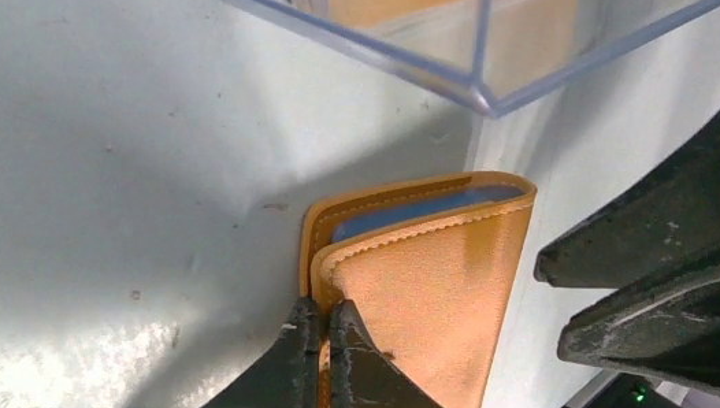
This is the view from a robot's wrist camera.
[INFO] the point at column 256, row 353 z-depth: 15.2 cm
[INFO] the point at column 474, row 151 z-depth: 18.2 cm
[INFO] the point at column 166, row 248 z-depth: 11.9 cm
[INFO] the point at column 414, row 156 z-depth: 16.2 cm
[INFO] the point at column 256, row 321 z-depth: 14.7 cm
[INFO] the point at column 620, row 243 z-depth: 20.6 cm
